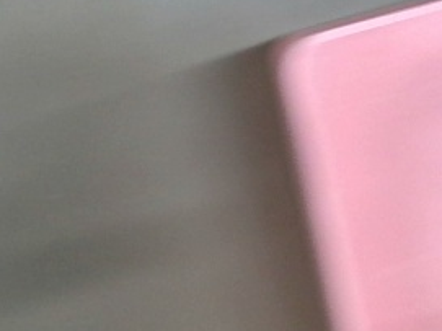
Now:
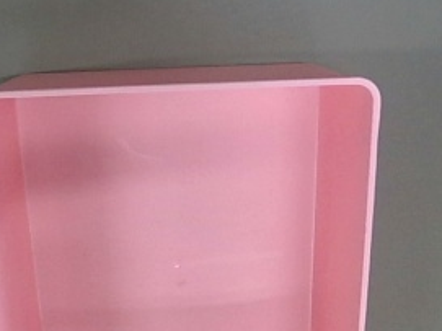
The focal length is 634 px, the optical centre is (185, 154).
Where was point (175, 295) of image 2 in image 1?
out of view
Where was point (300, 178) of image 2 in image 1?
out of view
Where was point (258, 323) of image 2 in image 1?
out of view
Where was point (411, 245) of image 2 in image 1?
out of view
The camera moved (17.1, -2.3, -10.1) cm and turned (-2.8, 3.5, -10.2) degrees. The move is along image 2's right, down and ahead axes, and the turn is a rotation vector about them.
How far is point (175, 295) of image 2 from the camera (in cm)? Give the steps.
In image 1: out of view, so can't triangulate
Depth by eye ≈ 50.3 cm
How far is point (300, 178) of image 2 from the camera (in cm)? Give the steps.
In image 1: out of view, so can't triangulate
Depth by eye ≈ 47.5 cm
